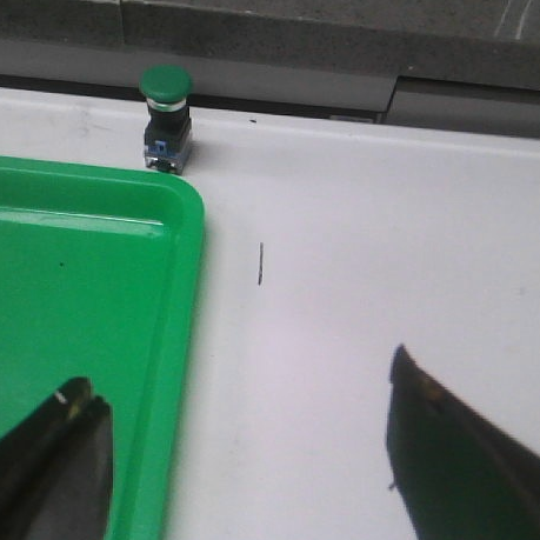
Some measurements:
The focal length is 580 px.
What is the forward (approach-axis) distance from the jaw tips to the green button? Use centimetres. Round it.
33
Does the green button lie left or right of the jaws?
left
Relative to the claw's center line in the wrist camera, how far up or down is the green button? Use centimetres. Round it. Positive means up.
4
